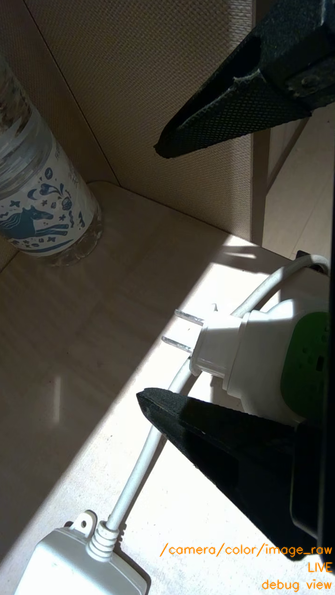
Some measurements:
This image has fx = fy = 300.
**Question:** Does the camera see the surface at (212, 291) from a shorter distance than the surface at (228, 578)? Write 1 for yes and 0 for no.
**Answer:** 0

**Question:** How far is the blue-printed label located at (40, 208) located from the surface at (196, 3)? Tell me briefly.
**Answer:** Approximately 5 inches.

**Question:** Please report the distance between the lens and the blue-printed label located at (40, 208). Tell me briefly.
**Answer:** About 7 inches.

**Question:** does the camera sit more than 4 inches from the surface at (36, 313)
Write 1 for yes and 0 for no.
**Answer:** 1

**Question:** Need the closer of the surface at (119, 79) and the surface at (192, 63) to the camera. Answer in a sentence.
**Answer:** It looks like the surface at (192, 63) is nearer.

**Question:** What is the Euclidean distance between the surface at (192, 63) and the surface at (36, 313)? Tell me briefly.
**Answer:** Around 8 inches, point to point.

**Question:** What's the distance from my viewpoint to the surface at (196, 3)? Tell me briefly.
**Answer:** Looks like 4 inches.

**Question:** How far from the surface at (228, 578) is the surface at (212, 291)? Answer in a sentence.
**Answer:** It's about 6 inches.

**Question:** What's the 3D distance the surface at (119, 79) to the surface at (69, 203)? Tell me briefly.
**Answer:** roughly 3 inches

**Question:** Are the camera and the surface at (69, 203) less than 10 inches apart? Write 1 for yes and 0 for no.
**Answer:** 1

